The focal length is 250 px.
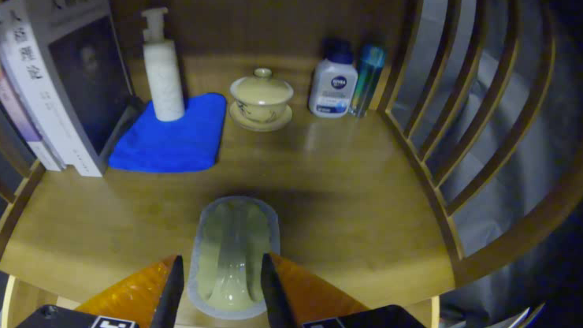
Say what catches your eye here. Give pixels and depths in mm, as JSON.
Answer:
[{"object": "teal tube", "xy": [367, 78], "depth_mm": 352}, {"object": "white pump bottle", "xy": [161, 67], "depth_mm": 267}, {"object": "blue cloth", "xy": [174, 135], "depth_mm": 293}, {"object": "saucer", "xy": [259, 127], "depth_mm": 331}, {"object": "wooden countertop", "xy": [347, 218], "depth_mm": 261}]

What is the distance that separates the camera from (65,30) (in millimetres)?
135

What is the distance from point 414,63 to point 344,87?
0.397ft

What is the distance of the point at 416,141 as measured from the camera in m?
0.33

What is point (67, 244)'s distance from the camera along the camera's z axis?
172 mm

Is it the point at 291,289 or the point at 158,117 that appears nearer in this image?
the point at 291,289

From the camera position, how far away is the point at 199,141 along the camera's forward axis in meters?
0.29

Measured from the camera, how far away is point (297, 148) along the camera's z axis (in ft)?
1.08

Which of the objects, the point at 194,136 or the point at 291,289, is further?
the point at 194,136

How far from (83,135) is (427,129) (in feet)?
1.37

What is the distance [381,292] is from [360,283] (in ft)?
0.09

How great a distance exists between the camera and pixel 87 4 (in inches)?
6.09

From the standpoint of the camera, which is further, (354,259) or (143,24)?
(143,24)

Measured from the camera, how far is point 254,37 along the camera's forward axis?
30.2cm

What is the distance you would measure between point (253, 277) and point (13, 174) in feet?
1.05

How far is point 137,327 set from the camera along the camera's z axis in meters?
0.06

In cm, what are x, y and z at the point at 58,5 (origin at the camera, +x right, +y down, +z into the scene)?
(-20.1, -17.7, 10.8)

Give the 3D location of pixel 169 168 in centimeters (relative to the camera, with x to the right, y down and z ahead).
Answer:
(-13.8, 0.6, 26.6)
